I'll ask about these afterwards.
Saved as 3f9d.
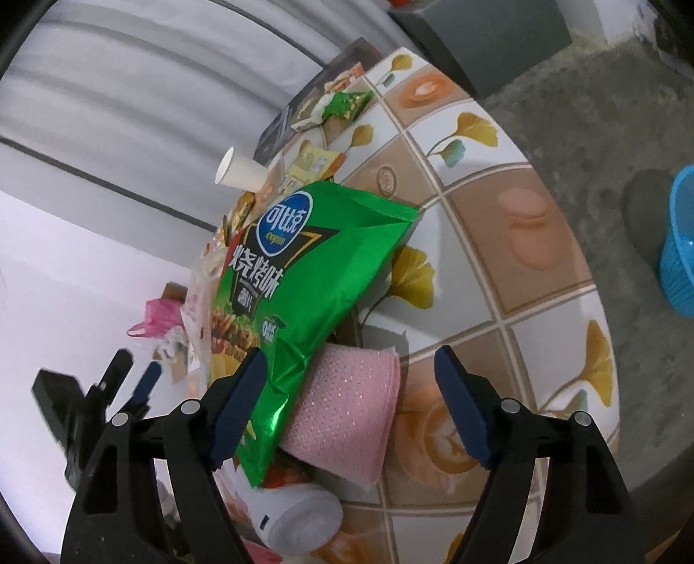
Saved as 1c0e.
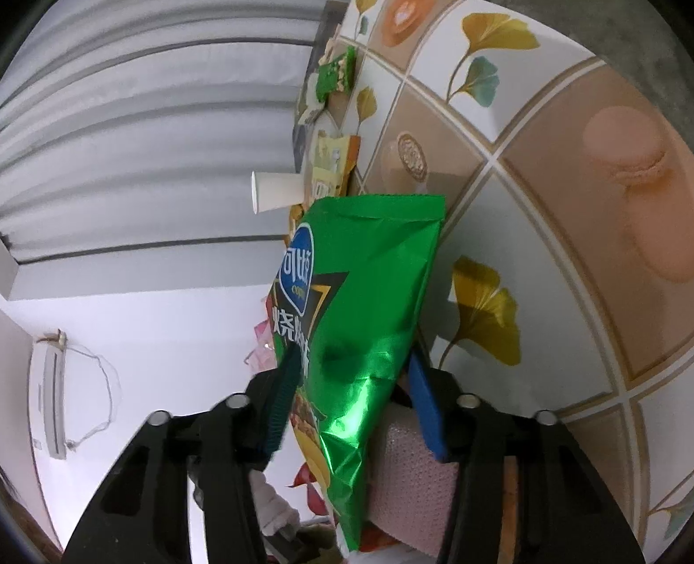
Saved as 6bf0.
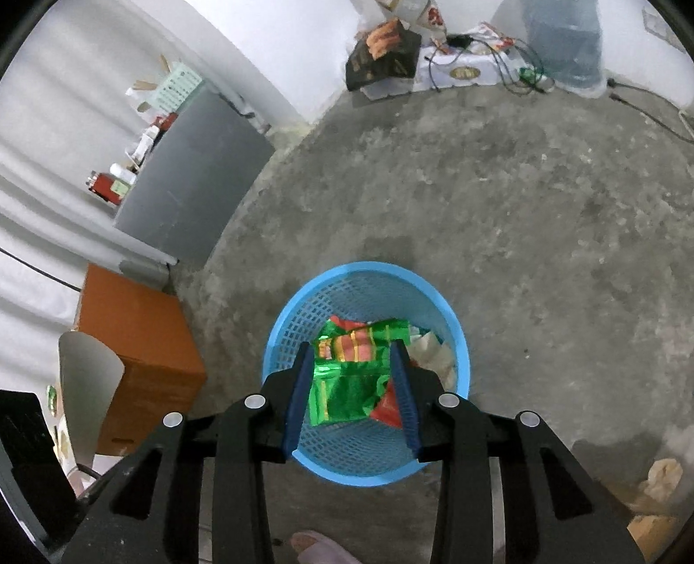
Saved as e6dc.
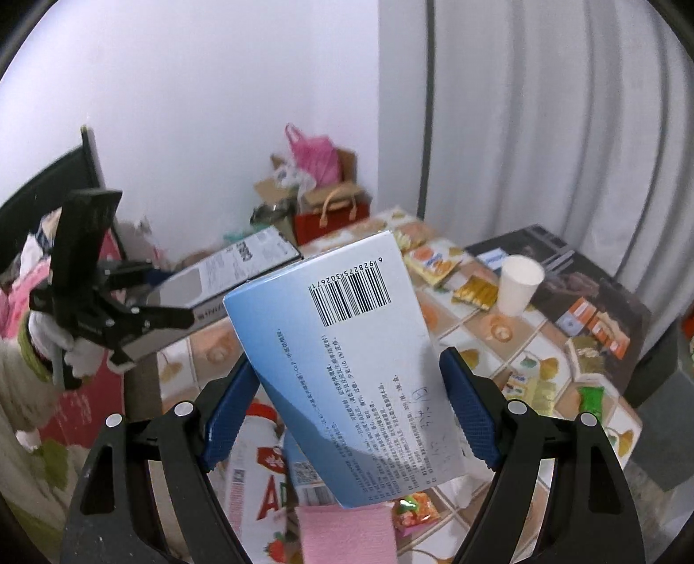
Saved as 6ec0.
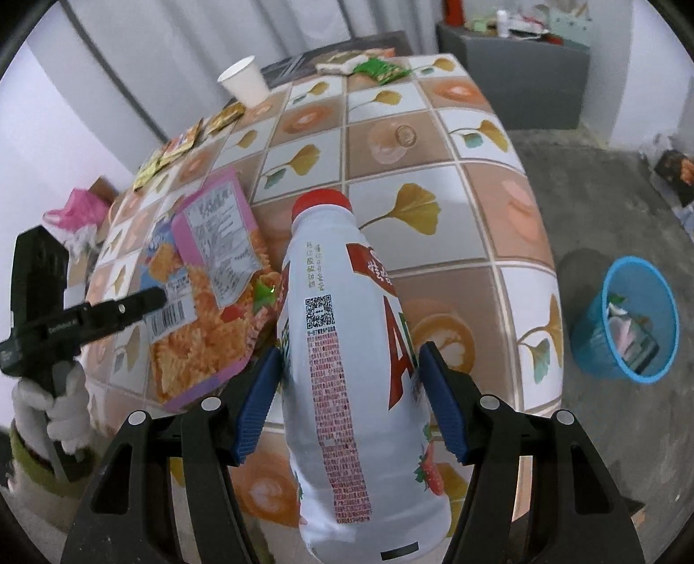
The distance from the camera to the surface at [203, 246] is 21 cm.
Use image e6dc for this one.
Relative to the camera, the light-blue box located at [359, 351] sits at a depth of 9 cm.
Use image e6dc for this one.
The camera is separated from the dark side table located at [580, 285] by 50 cm.
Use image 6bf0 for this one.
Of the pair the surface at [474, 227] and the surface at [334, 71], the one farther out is the surface at [334, 71].
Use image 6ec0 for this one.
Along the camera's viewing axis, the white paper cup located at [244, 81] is 34 cm out.
